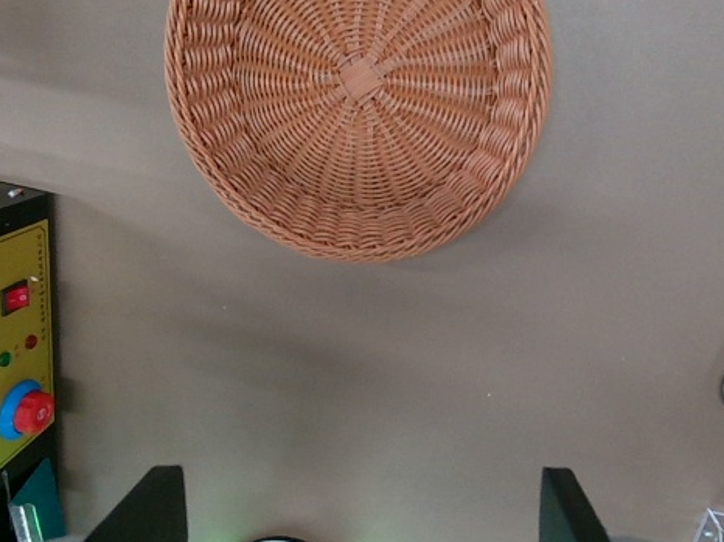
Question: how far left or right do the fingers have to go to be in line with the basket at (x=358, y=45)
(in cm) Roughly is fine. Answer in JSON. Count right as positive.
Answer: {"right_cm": -3}

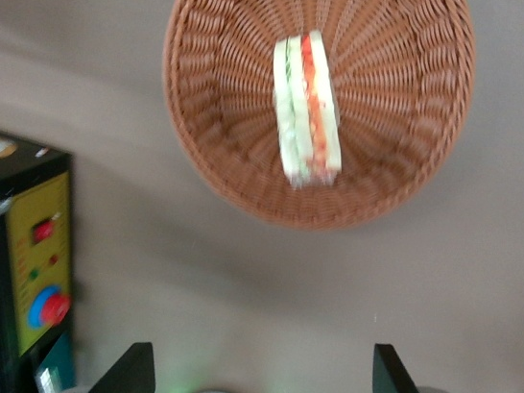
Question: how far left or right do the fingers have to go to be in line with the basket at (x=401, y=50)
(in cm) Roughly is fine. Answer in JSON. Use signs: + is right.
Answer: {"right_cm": 12}

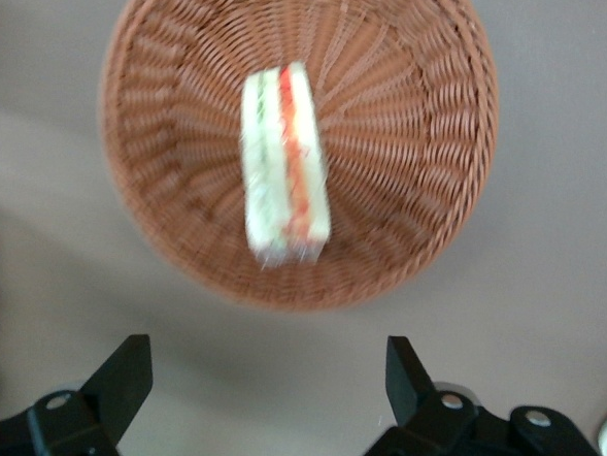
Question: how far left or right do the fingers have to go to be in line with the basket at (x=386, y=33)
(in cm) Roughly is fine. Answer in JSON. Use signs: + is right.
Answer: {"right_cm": 8}

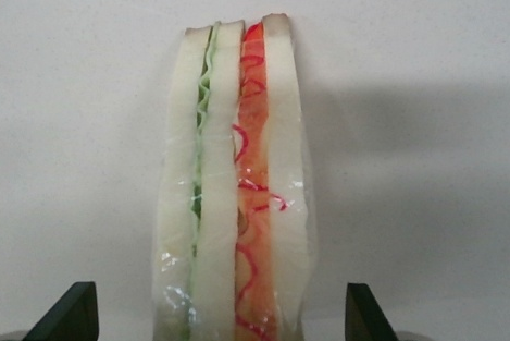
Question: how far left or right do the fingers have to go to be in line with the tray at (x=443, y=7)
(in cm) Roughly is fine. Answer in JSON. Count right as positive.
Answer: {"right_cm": 9}

